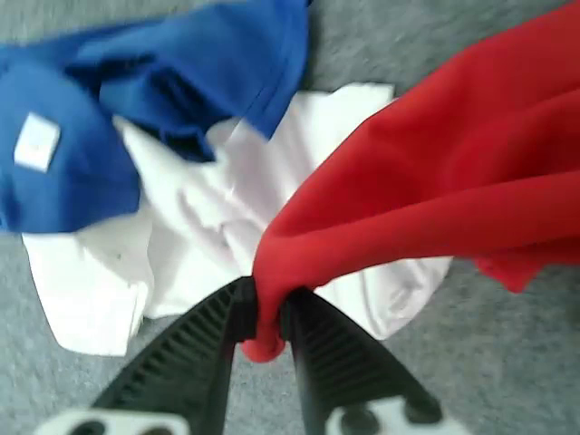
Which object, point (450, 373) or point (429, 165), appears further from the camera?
point (450, 373)

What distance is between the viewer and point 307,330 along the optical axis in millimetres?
108

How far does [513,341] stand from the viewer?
21.4cm

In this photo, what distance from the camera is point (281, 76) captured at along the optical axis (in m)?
0.215

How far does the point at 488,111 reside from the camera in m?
0.180

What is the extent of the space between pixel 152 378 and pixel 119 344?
193mm

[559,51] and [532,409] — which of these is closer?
[559,51]

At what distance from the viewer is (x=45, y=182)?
0.491ft

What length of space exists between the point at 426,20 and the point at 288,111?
0.087 m

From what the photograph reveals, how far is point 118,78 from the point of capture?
177 mm

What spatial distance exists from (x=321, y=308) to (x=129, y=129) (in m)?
0.109

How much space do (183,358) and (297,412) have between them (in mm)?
182

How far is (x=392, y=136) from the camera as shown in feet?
0.579

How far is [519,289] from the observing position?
8.12 inches

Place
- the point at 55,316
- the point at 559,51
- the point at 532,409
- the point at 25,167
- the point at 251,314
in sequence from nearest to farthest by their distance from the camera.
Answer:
the point at 251,314 → the point at 25,167 → the point at 559,51 → the point at 532,409 → the point at 55,316

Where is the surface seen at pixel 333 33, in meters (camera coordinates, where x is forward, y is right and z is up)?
(0.233, 0.026, 0.105)

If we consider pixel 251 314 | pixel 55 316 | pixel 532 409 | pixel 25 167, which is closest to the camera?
pixel 251 314

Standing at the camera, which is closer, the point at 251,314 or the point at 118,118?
the point at 251,314

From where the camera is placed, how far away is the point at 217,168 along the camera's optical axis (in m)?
0.180

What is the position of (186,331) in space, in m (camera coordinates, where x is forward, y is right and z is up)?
(0.104, -0.026, -0.029)

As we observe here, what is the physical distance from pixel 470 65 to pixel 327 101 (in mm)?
72

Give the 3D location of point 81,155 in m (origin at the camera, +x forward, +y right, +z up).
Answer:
(0.155, -0.078, 0.024)
